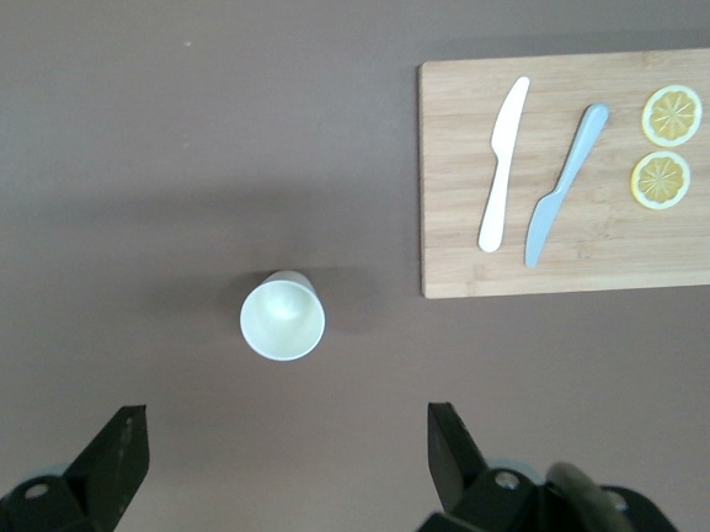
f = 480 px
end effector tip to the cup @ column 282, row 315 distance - 33.3 cm
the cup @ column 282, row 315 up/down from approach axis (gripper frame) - down: 5.9 cm
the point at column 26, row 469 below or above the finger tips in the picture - below
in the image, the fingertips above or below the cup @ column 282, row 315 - below
